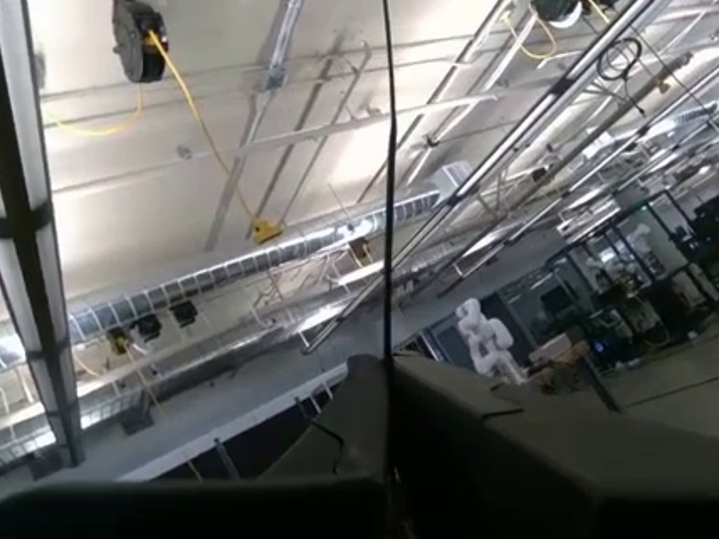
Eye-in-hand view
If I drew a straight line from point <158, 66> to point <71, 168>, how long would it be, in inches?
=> 37.9 inches or so.
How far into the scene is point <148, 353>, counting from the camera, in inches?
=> Close to 171.7 inches.
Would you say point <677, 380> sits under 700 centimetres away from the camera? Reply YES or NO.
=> YES.
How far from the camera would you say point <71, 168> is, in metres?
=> Close to 2.728 metres.
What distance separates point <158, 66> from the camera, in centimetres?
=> About 211.9 centimetres.
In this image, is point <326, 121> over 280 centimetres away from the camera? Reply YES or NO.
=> YES.
